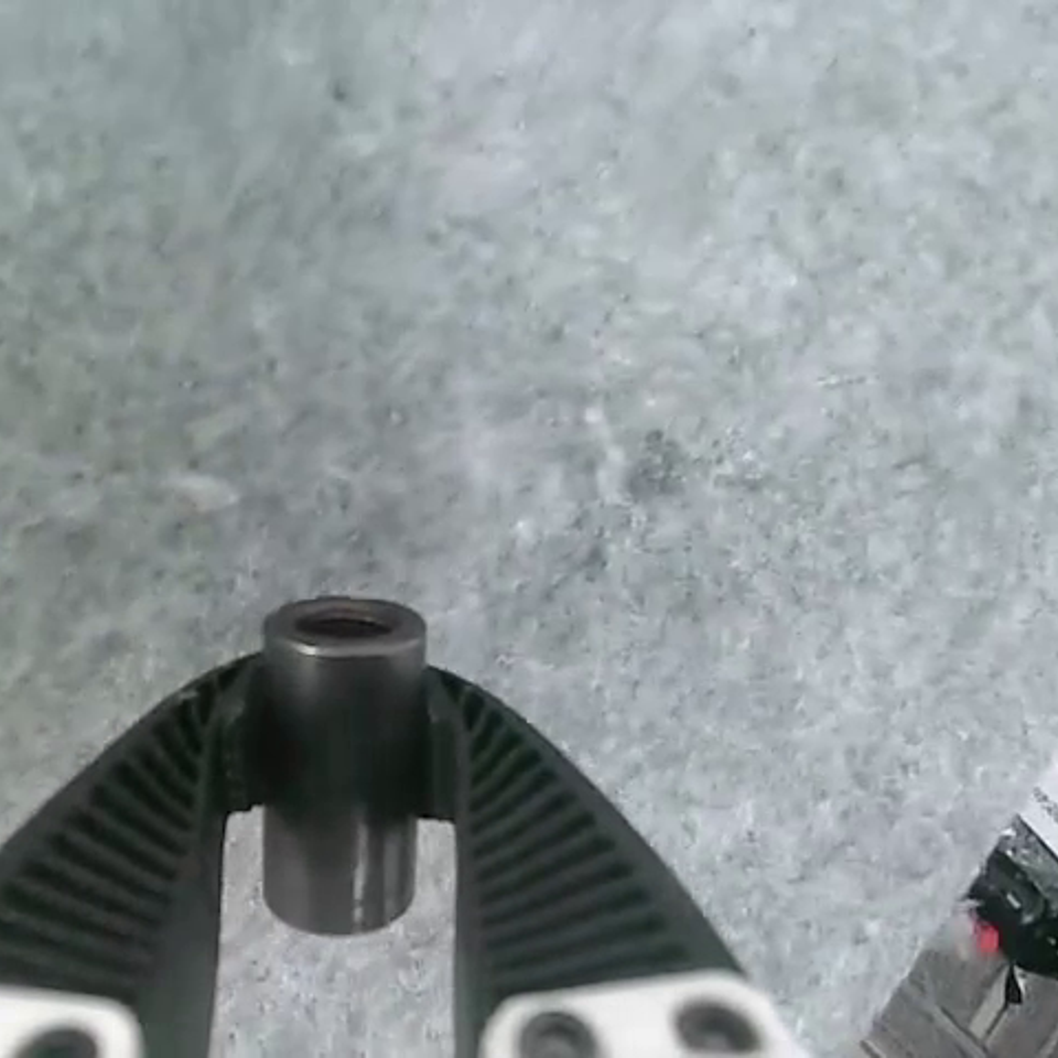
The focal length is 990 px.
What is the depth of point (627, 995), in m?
0.078
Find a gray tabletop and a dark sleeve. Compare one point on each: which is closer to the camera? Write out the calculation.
Gray tabletop: at (12, 265), depth ≈ 14.7 cm
Dark sleeve: at (340, 838), depth ≈ 11.8 cm
Comparison: 11.8 < 14.7
Closer to the camera: dark sleeve
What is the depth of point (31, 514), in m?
0.147
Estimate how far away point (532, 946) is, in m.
0.086
